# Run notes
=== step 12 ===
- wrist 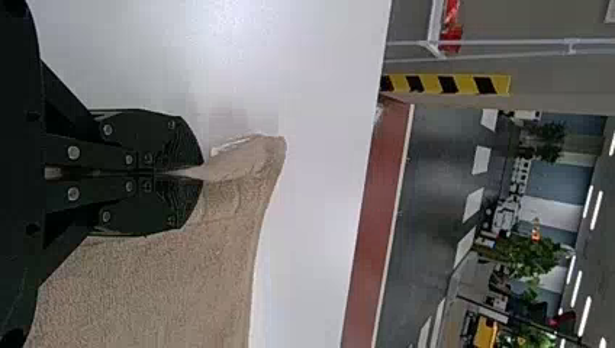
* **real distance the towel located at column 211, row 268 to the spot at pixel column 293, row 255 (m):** 0.1
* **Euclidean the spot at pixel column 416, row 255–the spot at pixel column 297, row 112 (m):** 4.0
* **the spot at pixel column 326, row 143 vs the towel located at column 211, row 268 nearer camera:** towel located at column 211, row 268
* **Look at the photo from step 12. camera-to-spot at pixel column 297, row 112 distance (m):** 0.3
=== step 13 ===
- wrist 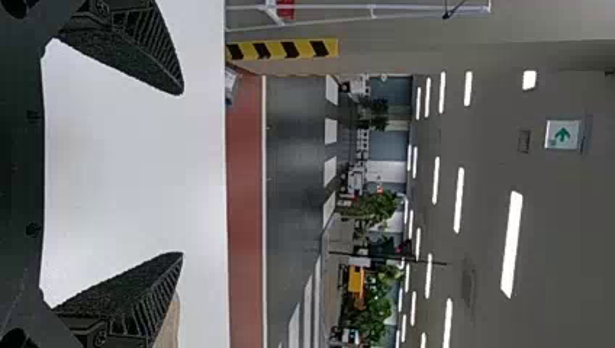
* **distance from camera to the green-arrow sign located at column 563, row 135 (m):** 2.5
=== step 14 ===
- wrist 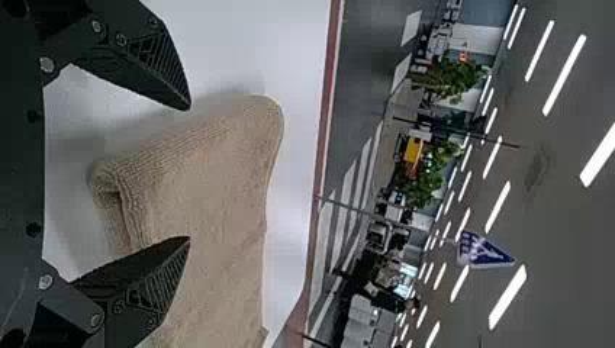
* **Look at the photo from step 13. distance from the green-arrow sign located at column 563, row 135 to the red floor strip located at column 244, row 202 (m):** 2.7
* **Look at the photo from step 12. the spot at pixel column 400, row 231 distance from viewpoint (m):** 3.2
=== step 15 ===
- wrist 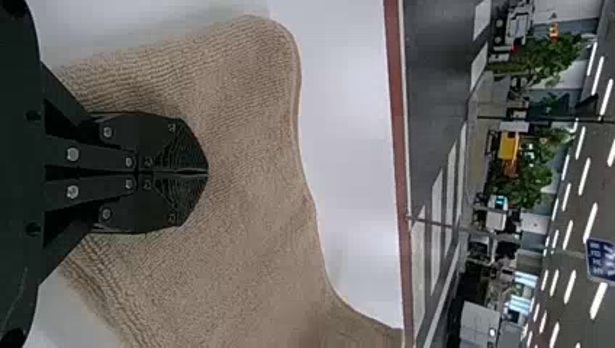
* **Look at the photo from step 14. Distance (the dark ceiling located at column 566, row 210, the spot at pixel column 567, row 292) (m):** 1.0
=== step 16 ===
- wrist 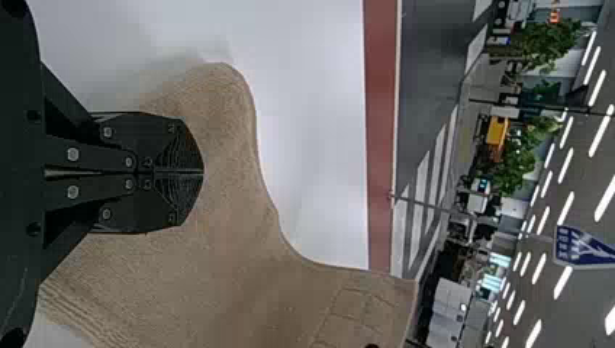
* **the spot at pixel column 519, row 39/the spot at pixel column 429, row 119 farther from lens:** spot at pixel column 519, row 39
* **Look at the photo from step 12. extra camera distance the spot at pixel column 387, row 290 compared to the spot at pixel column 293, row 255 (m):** 3.0
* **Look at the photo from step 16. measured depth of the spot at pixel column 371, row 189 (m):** 3.3
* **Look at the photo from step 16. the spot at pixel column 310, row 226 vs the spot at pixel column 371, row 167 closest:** spot at pixel column 310, row 226
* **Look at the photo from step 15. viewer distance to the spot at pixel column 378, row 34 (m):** 0.4
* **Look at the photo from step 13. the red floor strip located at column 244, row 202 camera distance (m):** 2.8
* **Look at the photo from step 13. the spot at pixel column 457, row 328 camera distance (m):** 5.7
